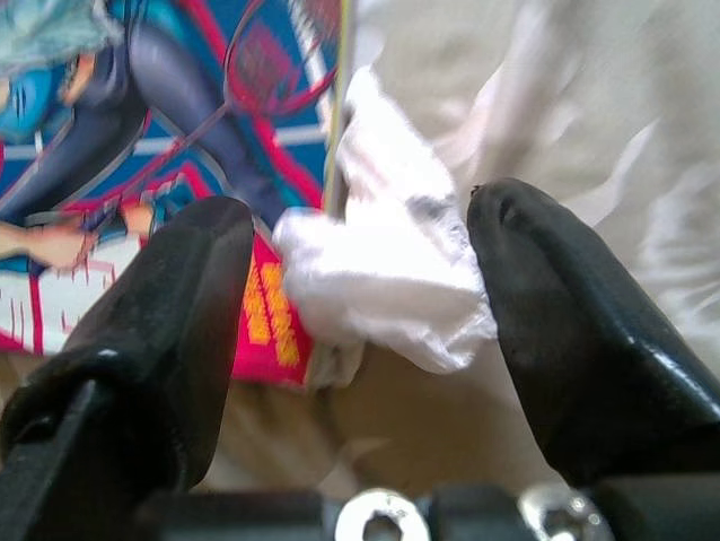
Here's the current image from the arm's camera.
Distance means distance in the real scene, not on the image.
(1) Between the point at (208,290) and the point at (252,67), what's the distance?
Solution: 9.5 centimetres.
(2) Need the farther of the point at (211,96) and the point at (574,455) from the camera.
Solution: The point at (211,96).
(3) How far is the point at (695,282) from me, looking through this camera?
Solution: 11.2 centimetres.
(4) Can you tell how far the point at (252,67) is from the camera?
Solution: 13.3 centimetres.
